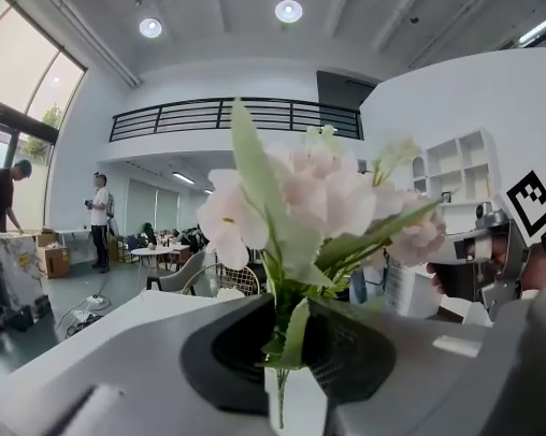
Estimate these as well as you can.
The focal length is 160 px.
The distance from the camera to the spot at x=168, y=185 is 5.92 m.
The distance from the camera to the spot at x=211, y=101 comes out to 3.13 m.
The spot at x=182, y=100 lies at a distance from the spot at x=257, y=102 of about 1.89 m.
